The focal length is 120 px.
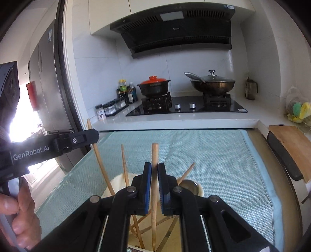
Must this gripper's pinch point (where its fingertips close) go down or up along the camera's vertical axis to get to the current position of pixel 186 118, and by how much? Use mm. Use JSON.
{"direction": "up", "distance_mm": 113}

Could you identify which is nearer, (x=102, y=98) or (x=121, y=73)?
(x=102, y=98)

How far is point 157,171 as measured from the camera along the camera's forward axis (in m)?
0.12

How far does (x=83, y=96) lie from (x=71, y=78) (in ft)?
0.52

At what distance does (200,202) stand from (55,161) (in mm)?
2290

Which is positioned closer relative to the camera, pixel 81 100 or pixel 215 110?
pixel 215 110

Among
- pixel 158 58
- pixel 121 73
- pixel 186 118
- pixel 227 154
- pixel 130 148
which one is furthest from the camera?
pixel 121 73

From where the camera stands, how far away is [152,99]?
0.83m

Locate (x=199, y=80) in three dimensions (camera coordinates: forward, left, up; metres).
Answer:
(0.557, -0.247, 0.288)

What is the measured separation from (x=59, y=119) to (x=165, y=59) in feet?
3.55

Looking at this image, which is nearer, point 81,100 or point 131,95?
point 81,100

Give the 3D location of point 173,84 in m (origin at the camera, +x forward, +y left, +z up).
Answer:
(1.024, -0.180, 0.462)

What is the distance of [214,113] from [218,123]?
0.08m

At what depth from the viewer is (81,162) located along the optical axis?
0.48 metres

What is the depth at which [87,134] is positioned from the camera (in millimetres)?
126

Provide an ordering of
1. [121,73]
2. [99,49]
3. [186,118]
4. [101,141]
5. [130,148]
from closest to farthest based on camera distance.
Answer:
[130,148] → [186,118] → [101,141] → [99,49] → [121,73]

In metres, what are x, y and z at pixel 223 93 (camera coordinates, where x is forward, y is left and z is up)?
(0.622, -0.434, 0.257)

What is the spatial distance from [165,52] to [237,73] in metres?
0.69

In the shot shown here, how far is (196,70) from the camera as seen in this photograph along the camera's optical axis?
897mm

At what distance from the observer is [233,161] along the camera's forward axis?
0.33 m

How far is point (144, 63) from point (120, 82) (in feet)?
0.98

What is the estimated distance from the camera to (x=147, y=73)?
3.402 ft

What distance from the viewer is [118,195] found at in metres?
0.07

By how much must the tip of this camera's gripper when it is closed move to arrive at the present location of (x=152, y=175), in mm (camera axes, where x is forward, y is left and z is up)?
(-14, 3, -5)

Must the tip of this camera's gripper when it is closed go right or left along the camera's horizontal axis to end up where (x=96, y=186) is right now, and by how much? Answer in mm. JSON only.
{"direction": "left", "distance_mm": 198}

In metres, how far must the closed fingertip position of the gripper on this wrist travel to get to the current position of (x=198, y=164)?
0.29

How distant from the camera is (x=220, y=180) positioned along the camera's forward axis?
0.29 meters
